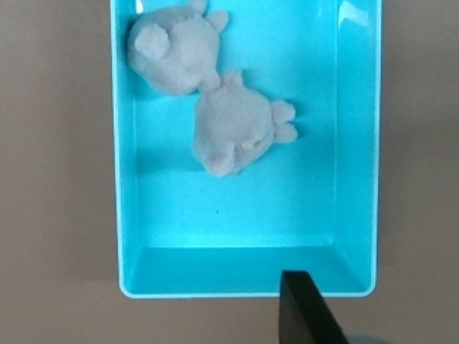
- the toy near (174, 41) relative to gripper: 30 mm right; 80 mm up; 370 mm forward
